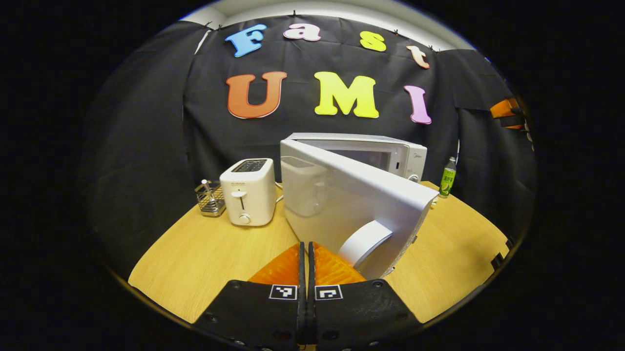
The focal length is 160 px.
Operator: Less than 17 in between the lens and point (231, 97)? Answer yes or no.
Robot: No
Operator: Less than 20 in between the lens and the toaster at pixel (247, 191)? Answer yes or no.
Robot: Yes
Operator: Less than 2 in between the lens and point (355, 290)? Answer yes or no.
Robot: No
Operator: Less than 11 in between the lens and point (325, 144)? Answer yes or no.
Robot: No
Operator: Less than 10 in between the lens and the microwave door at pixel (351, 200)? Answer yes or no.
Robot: Yes
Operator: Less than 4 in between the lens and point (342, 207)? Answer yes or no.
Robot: No
